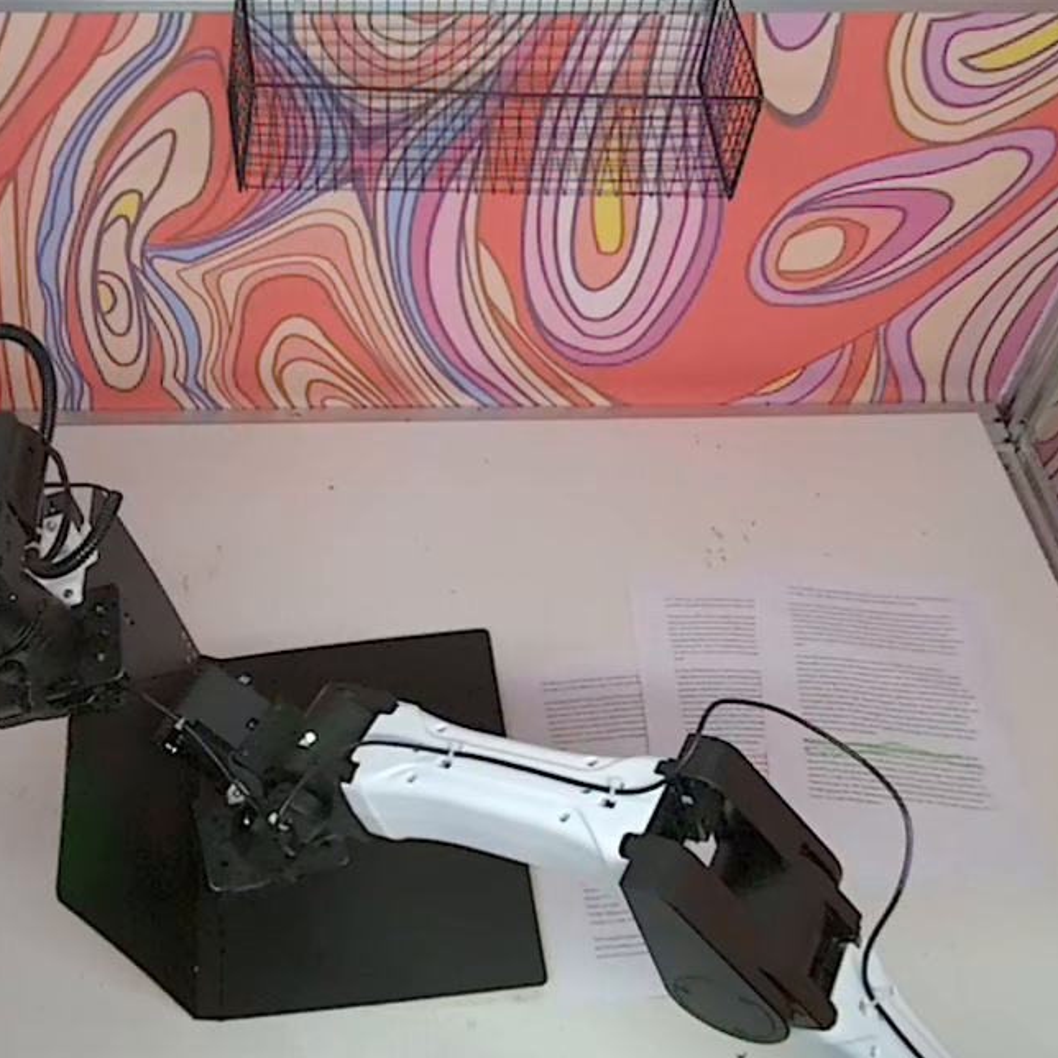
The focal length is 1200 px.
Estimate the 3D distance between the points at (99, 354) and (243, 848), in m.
0.599
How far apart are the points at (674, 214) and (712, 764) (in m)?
0.684
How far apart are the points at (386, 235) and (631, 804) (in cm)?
70.1
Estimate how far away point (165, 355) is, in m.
1.226
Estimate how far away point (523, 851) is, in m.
0.626
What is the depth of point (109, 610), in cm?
73.3
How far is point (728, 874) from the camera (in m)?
0.608
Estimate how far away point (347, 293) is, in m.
1.178
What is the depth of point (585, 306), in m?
1.197
